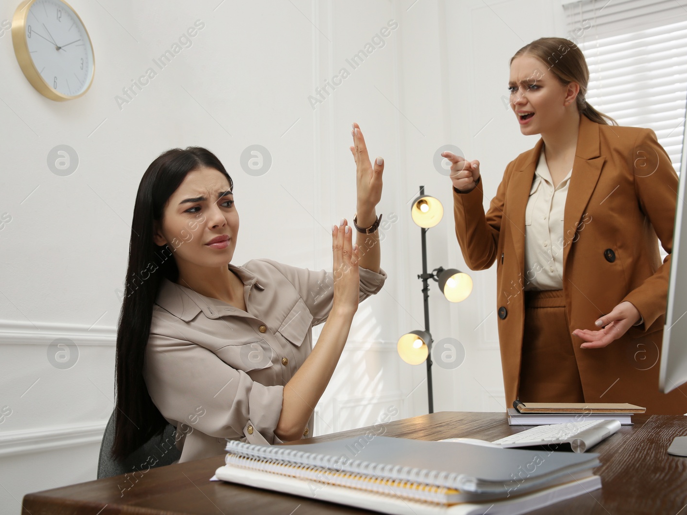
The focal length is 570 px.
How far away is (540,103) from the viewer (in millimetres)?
1729

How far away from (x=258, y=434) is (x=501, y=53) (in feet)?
11.4

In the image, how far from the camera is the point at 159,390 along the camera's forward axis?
1161 millimetres

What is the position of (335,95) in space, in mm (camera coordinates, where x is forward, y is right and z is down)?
(3452, -50, -990)

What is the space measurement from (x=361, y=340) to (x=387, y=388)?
1.63 ft

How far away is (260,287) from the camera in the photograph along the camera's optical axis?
145 centimetres

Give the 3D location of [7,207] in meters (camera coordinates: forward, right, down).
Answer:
(1.68, -0.99, -0.15)

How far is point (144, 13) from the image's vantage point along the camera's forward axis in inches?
87.1

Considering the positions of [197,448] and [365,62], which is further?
[365,62]

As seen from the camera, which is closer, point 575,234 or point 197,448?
point 197,448

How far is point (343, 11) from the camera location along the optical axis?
3.64 m

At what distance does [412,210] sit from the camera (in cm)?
349

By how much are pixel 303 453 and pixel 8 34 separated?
1.78 m

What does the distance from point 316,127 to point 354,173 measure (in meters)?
0.46

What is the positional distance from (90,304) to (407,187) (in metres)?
2.65

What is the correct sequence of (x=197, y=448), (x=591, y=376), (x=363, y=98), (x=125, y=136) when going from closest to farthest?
(x=197, y=448)
(x=591, y=376)
(x=125, y=136)
(x=363, y=98)

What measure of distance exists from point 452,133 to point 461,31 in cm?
73

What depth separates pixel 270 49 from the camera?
2929mm

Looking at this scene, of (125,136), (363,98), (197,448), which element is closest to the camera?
(197,448)

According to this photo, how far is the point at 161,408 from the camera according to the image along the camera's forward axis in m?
1.15

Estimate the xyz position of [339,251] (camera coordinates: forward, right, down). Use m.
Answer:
(1.26, -0.01, -0.01)

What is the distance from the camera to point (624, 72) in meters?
3.45

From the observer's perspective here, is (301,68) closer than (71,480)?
No
